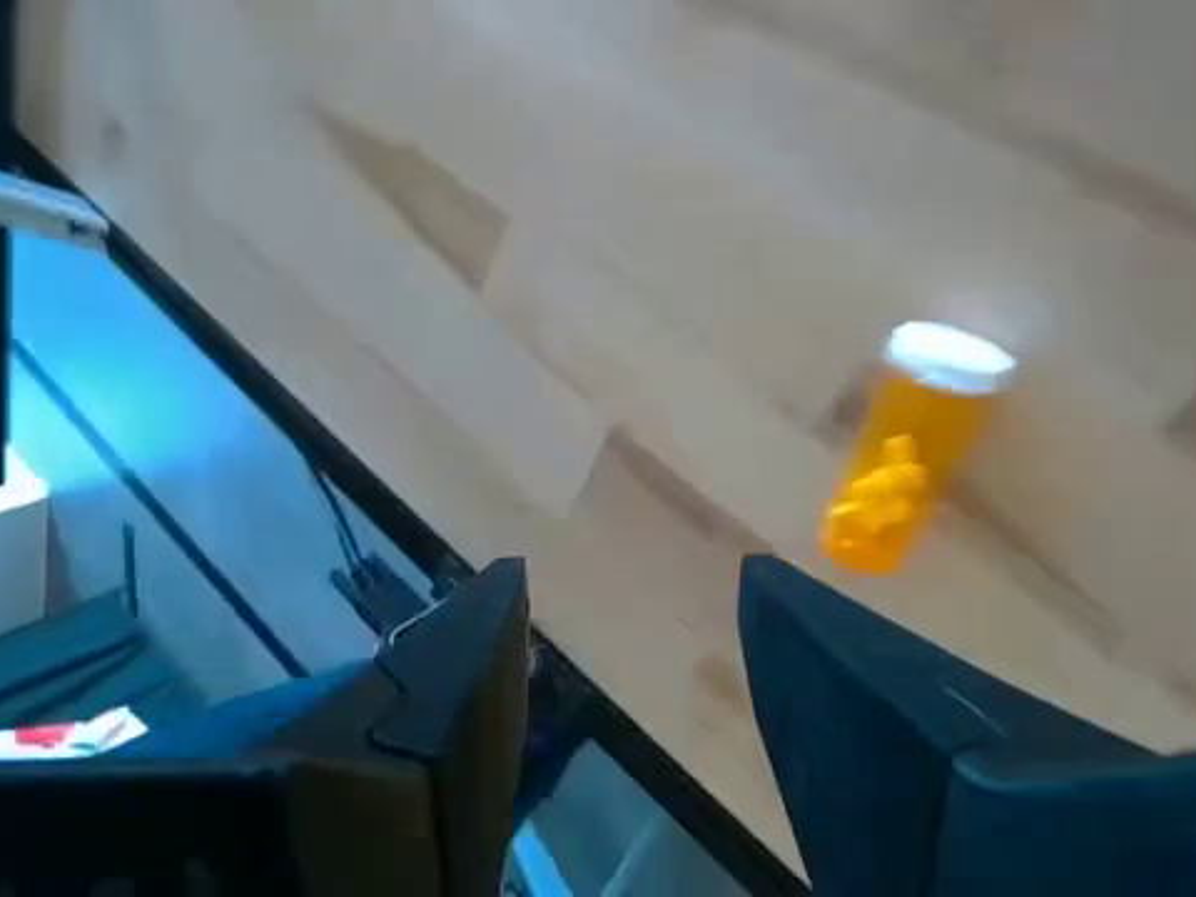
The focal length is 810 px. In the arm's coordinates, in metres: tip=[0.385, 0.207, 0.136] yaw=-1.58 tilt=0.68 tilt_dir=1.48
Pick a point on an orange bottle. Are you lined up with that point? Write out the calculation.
Orange bottle: at (915, 449)
Where the gripper would land if lowered vertically: (923, 410)
Error right in the image ≈ -0.003 m
Error up in the image ≈ -0.012 m
Image right, in the arm's axes = (cos(yaw), sin(yaw)) = (cos(-1.58), sin(-1.58)) = (-0.009, -1.000)
Image up, in the arm's axes = (-sin(yaw), cos(yaw)) = (1.000, -0.009)
Move = error right × image right + error up × image up = -0.003 × (-0.009, -1.000) + (-0.012) × (1.000, -0.009) = (-0.012, 0.003) m
Target = tip + move = (0.385, 0.207) + (-0.012, 0.003) = (0.373, 0.210) m
Distance to move = √((-0.012)² + 0.003²) = 0.012 m
Lined up (within 0.02 m)? 0.012 < 0.02, so yes
